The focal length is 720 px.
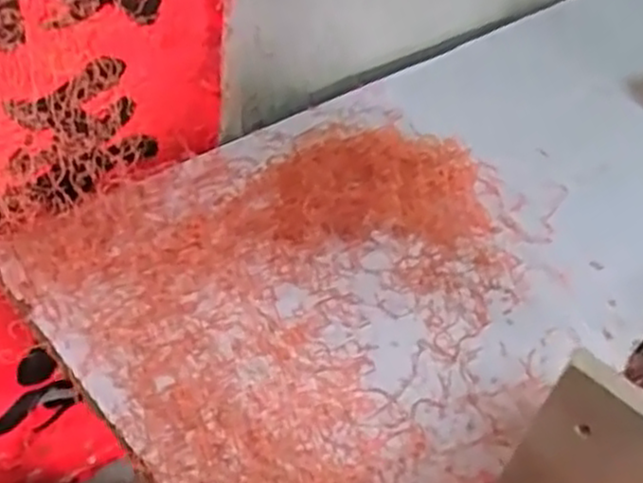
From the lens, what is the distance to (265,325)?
0.50m

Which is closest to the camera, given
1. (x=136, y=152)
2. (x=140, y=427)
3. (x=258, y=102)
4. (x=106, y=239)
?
(x=140, y=427)

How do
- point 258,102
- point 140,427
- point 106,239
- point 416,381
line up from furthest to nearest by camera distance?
1. point 258,102
2. point 106,239
3. point 416,381
4. point 140,427

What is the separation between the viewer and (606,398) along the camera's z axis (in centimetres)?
33.1

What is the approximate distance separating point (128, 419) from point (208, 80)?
11.88 inches

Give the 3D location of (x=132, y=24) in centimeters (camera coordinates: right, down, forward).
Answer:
(-13.5, -15.5, 50.9)

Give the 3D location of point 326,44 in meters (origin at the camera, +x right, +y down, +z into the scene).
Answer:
(0.005, -0.206, 0.760)

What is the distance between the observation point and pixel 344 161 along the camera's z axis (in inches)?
24.39

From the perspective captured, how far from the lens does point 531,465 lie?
0.38 metres

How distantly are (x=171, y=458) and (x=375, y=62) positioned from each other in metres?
0.54

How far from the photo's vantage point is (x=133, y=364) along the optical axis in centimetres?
46.1

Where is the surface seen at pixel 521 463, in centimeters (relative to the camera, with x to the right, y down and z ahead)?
(10.4, 11.6, 38.8)

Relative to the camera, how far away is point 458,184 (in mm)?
621

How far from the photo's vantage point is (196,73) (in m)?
0.60

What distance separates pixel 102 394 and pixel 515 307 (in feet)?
0.98

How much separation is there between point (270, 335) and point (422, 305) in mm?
116

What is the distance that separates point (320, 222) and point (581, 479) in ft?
0.90

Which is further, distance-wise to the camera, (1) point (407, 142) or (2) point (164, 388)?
(1) point (407, 142)

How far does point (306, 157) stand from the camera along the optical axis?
62.9 cm

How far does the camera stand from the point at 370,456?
437 mm

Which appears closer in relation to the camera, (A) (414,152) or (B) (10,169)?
(B) (10,169)

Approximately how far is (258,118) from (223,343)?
294mm

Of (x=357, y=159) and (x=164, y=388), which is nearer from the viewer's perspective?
(x=164, y=388)
